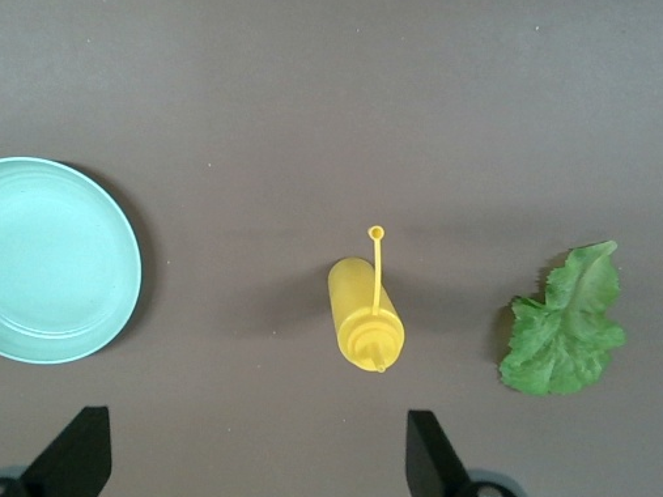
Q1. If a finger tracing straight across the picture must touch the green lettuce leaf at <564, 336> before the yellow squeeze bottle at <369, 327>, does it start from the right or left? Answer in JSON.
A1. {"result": "right"}

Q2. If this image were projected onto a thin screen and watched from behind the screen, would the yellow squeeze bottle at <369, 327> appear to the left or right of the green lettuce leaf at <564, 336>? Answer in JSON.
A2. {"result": "right"}

